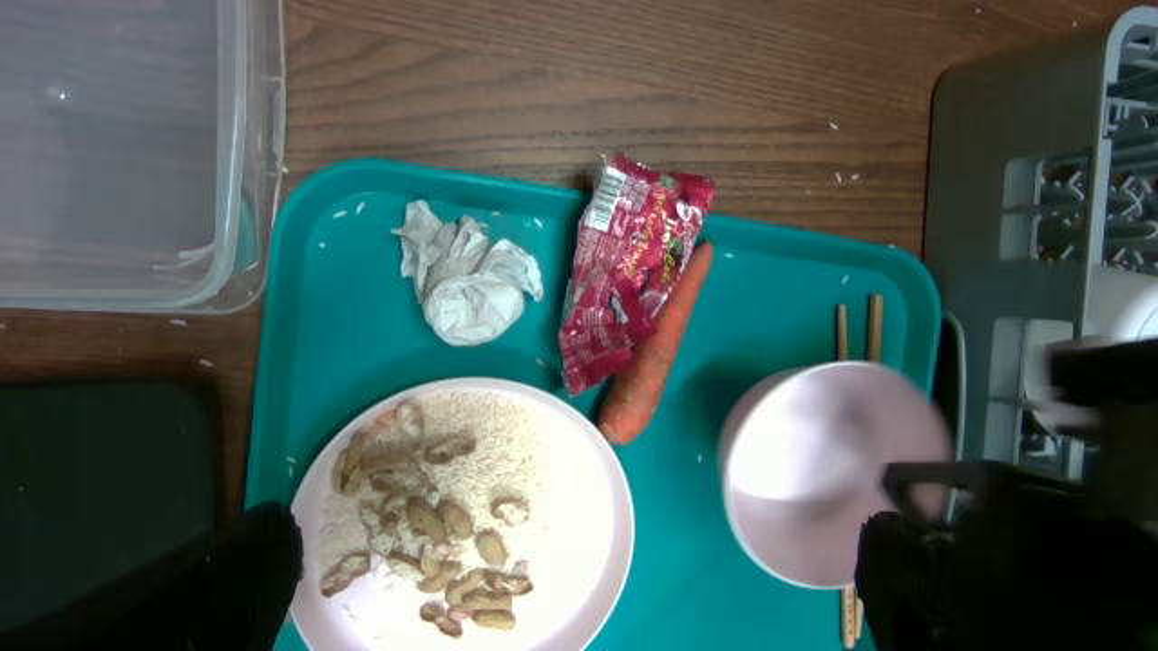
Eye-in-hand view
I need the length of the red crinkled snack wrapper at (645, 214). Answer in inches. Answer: 5.0 inches
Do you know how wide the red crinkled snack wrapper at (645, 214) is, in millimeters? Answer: 57 millimeters
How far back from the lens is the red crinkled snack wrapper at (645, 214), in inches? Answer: 12.5 inches
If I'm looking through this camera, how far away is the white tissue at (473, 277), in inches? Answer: 11.7 inches
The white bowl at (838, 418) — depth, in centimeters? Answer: 34.4 centimeters
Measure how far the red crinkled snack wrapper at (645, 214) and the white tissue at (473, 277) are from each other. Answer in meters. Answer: 0.098 meters
